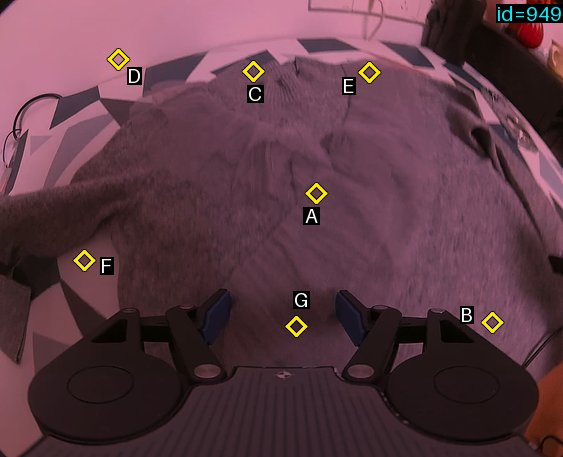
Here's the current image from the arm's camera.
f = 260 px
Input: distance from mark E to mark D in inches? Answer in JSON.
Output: {"value_in": 16.1}
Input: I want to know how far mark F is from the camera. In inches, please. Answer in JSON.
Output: {"value_in": 6.9}
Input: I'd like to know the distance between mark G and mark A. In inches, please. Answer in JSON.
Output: {"value_in": 3.9}
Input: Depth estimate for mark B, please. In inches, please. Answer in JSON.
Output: {"value_in": 6.0}
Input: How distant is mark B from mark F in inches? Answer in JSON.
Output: {"value_in": 13.7}
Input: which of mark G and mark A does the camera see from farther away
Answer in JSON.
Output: {"value": "mark A"}
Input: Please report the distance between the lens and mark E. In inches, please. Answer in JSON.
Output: {"value_in": 11.6}
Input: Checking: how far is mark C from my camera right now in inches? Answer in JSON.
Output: {"value_in": 11.4}
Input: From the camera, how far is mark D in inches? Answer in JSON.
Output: {"value_in": 12.0}
